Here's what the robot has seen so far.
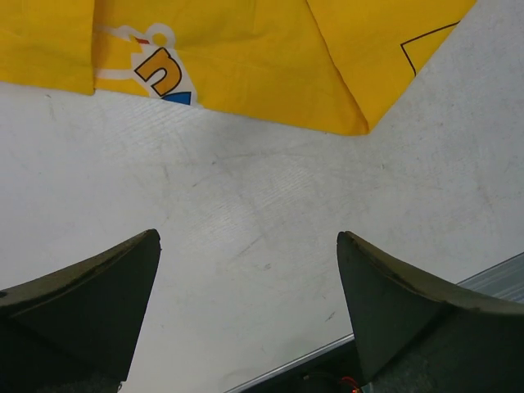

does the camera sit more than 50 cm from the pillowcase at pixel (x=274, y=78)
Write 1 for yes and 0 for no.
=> 0
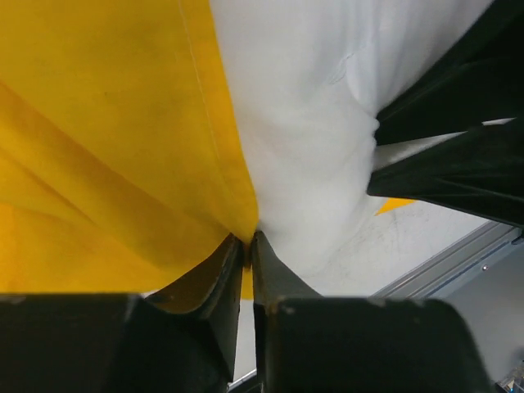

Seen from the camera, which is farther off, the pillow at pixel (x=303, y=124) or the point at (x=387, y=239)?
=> The point at (x=387, y=239).
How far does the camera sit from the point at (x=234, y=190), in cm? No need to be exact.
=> 15 cm.
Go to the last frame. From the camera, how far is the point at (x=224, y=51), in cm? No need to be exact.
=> 12 cm.
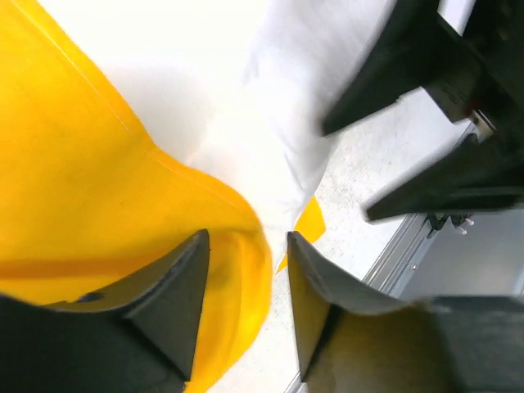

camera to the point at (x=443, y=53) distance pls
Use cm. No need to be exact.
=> 19 cm.
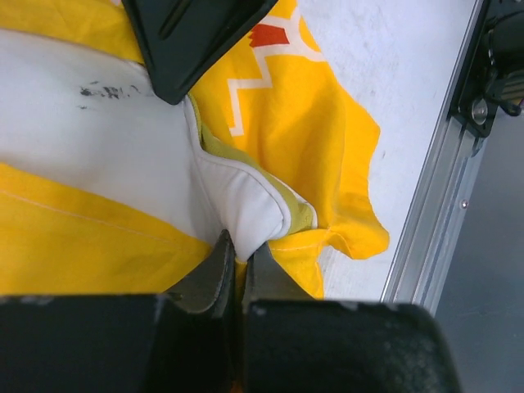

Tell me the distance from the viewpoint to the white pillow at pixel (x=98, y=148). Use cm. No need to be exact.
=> 18 cm.
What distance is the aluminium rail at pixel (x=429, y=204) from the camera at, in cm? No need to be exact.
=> 34 cm.
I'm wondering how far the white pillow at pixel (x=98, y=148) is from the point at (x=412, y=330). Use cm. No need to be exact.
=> 18 cm.
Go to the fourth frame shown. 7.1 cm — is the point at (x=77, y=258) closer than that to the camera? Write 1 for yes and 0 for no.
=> 0
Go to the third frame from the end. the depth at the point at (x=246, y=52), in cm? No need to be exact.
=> 12 cm.
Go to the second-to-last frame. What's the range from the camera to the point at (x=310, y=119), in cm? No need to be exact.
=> 27 cm.
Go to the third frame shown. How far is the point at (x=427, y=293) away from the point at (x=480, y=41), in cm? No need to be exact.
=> 48 cm.
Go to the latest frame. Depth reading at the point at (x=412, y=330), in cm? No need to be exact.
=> 3 cm.
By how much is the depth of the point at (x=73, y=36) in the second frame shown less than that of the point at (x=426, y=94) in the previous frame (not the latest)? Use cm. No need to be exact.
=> 36 cm.
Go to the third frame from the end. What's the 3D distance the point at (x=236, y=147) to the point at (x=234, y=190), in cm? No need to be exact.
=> 2 cm.
